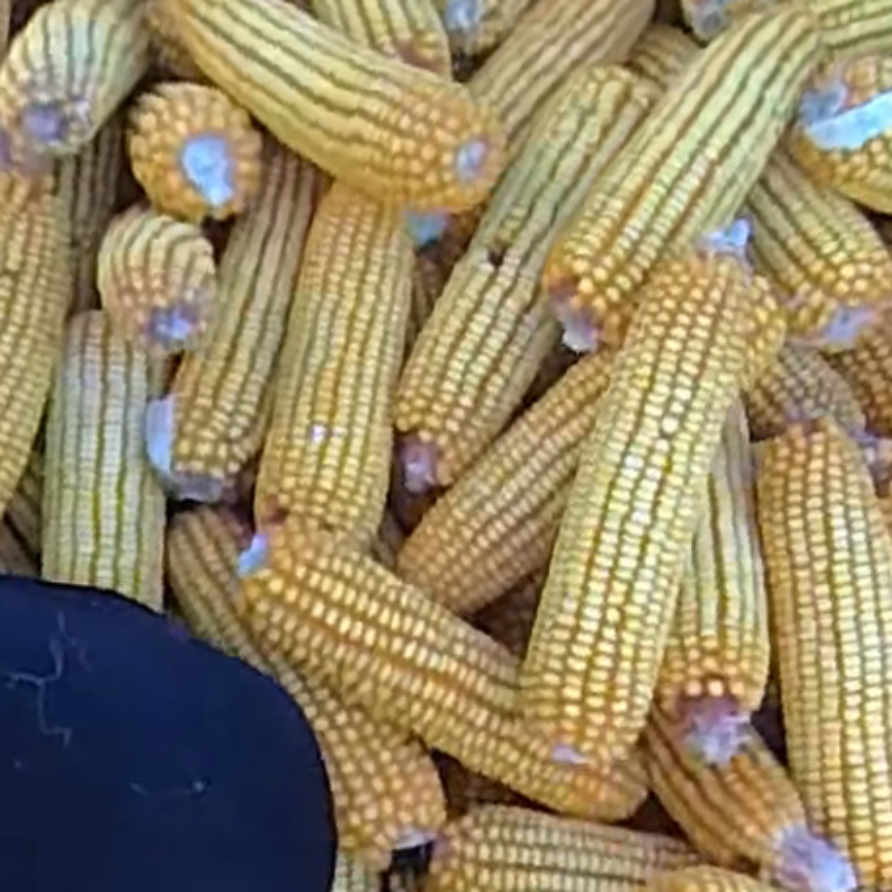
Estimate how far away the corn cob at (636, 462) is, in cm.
53.2
